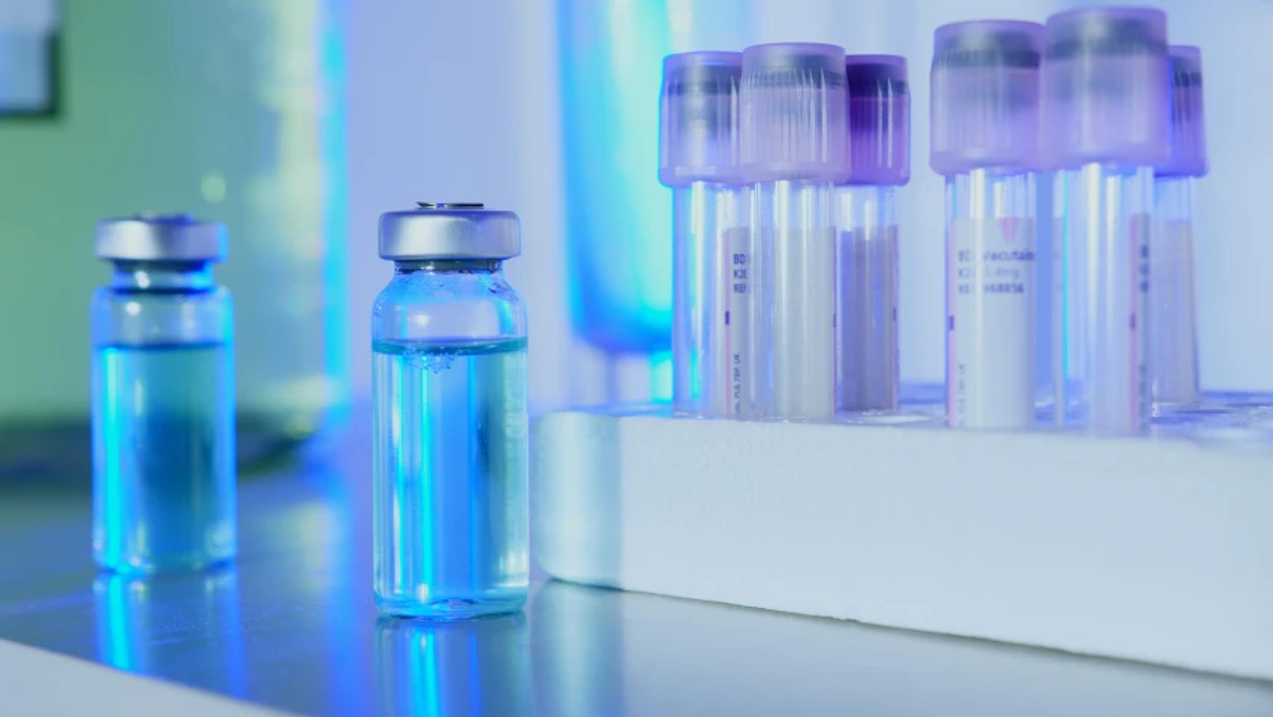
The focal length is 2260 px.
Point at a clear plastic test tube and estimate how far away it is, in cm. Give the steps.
Pixel: (990, 215)
Edges: (984, 21), (993, 427)
Size in pixels = sqrt((993 - 984)^2 + (427 - 21)^2) = 406 px
Actual size: about 5.9 cm
Depth = focal length * actual size / size in pixels = 2260 * 5.9 / 406 = 32.8 cm
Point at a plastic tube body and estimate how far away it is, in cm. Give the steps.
Pixel: (1105, 298)
Edges: (1102, 429), (1108, 166)
Size in pixels = sqrt((1108 - 1102)^2 + (429 - 166)^2) = 263 px
Actual size: about 3.7 cm
Depth = focal length * actual size / size in pixels = 2260 * 3.7 / 263 = 31.8 cm
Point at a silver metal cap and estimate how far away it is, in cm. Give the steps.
Pixel: (449, 233)
Edges: (381, 233), (520, 232)
Size in pixels = sqrt((520 - 381)^2 + (233 - 232)^2) = 139 px
Actual size: about 2.0 cm
Depth = focal length * actual size / size in pixels = 2260 * 2.0 / 139 = 32.5 cm
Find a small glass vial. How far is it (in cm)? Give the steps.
Pixel: (449, 417)
Edges: (449, 205), (449, 617)
Size in pixels = 617 - 205 = 412 px
Actual size: about 6.1 cm
Depth = focal length * actual size / size in pixels = 2260 * 6.1 / 412 = 33.5 cm
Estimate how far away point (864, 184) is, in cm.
36.8
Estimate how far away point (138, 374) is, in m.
0.39
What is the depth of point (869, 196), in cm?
37.1
